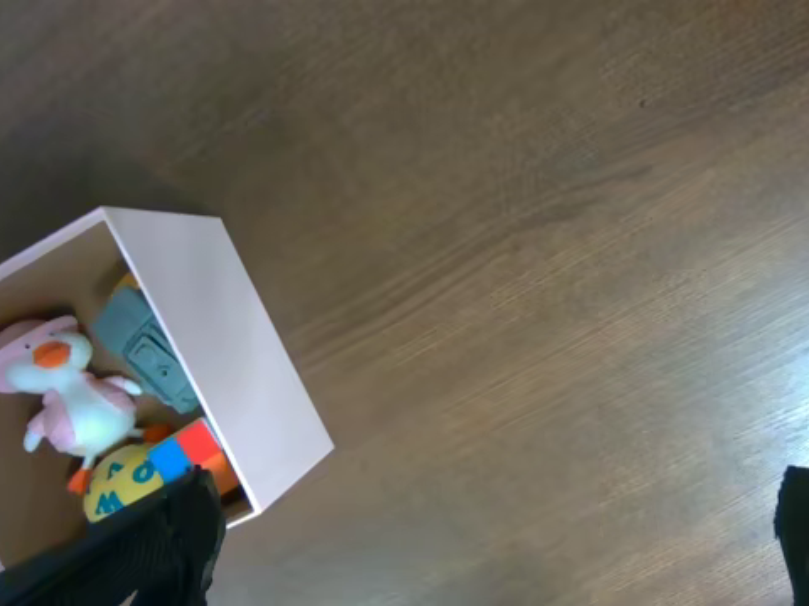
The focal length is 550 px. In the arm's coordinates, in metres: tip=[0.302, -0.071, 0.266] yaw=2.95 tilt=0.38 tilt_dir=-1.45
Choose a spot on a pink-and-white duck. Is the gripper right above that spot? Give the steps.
Pink-and-white duck: pixel (39, 352)
Spot straight below the gripper: (536, 324)
Gap right in the image ≈ -0.327 m
Gap up in the image ≈ -0.022 m
Image right, in the arm's axes = (cos(yaw), sin(yaw)) = (cos(2.95), sin(2.95)) = (-0.982, 0.190)
Image up, in the arm's axes = (-sin(yaw), cos(yaw)) = (-0.190, -0.982)
Move = gap right × image right + gap up × image up = -0.327 × (-0.982, 0.190) + (-0.022) × (-0.190, -0.982) = (0.325, -0.041) m
New position = tip + move = (0.302, -0.071) + (0.325, -0.041) = (0.627, -0.112) m
Distance to move = √(0.325² + (-0.041)²) = 0.328 m
Lined up (within 0.02 m)? 0.328 ≥ 0.02, so no
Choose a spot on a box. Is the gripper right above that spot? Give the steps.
Box: pixel (16, 512)
Spot straight below the gripper: (536, 324)
Gap right in the image ≈ -0.334 m
Gap up in the image ≈ -0.124 m
Image right, in the arm's axes = (cos(yaw), sin(yaw)) = (cos(2.95), sin(2.95)) = (-0.982, 0.190)
Image up, in the arm's axes = (-sin(yaw), cos(yaw)) = (-0.190, -0.982)
Move = gap right × image right + gap up × image up = -0.334 × (-0.982, 0.190) + (-0.124) × (-0.190, -0.982) = (0.352, 0.058) m
New position = tip + move = (0.302, -0.071) + (0.352, 0.058) = (0.654, -0.013) m
Distance to move = √(0.352² + 0.058²) = 0.357 m
Lined up (within 0.02 m)? 0.357 ≥ 0.02, so no
